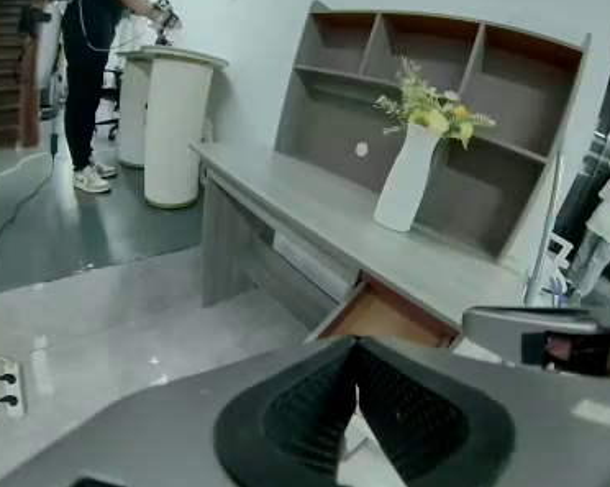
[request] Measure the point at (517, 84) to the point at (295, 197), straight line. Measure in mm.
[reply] 651
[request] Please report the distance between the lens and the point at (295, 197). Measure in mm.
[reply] 561
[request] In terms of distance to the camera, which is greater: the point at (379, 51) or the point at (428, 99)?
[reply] point at (379, 51)
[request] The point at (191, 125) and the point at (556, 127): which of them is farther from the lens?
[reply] point at (191, 125)
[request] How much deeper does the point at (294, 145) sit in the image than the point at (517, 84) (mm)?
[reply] 538
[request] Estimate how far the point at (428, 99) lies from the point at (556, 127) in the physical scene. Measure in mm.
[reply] 370
